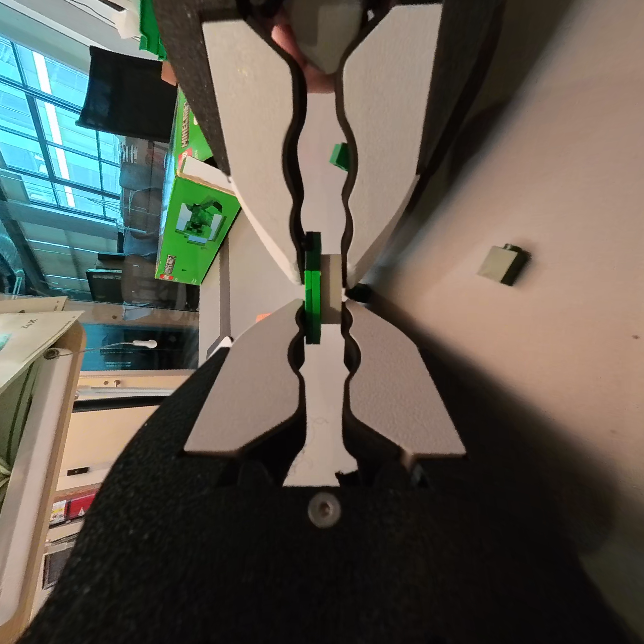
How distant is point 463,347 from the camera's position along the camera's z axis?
0.098 metres

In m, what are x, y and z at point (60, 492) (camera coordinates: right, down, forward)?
(-1.645, 1.073, 1.700)

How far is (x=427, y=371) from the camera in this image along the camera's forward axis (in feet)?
0.281

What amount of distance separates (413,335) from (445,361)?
1.8 centimetres

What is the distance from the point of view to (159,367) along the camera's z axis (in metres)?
3.454

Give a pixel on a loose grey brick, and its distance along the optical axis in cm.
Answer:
(501, 265), 8.2 cm

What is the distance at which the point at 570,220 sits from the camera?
76 mm

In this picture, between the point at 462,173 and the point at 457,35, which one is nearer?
the point at 457,35

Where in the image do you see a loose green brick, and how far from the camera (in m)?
(339, 157), 0.145 m

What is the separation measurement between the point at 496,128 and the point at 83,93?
525.2cm

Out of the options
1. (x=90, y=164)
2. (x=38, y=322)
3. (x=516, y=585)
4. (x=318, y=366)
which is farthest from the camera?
(x=90, y=164)

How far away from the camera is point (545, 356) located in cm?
7.8

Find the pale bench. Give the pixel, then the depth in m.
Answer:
(522,174), 0.087 m

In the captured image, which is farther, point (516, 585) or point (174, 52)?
point (174, 52)

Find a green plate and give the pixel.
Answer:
[312,306]

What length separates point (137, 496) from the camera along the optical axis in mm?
55

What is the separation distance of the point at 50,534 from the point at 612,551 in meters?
3.456

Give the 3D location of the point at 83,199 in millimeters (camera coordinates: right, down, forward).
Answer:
(-4063, -2079, 4594)

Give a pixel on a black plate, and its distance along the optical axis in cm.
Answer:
[312, 240], 11.4 cm

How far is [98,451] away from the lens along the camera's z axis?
2799 mm

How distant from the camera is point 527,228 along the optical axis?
0.278 ft

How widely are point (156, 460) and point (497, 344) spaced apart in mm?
102
